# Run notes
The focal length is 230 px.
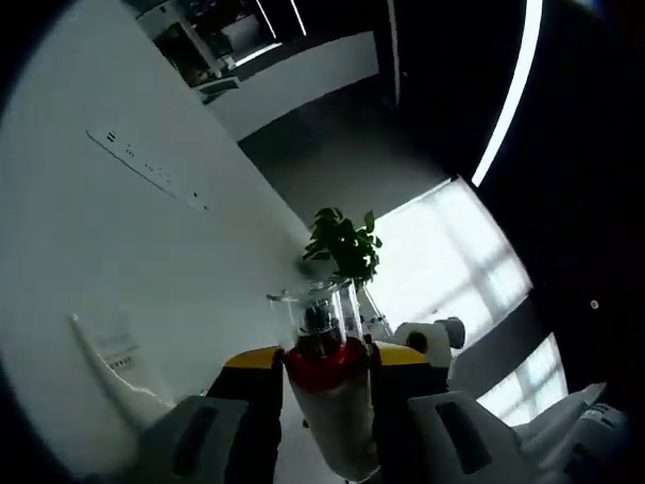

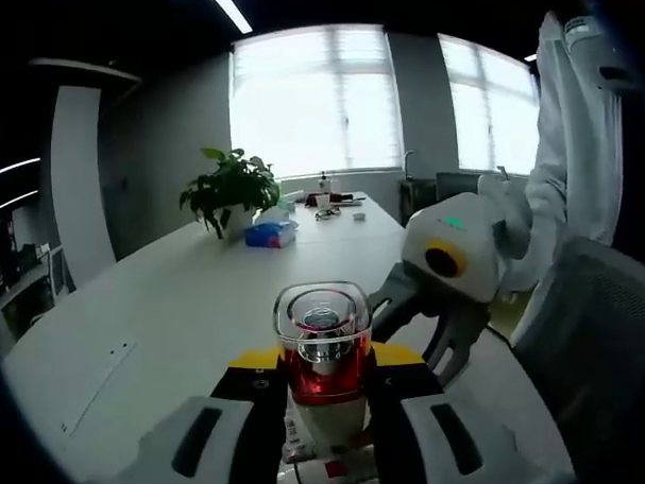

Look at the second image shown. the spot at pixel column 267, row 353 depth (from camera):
0.10 metres
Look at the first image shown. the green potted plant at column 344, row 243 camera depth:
0.88 metres
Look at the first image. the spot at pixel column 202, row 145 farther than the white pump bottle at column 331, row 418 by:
0.40 metres
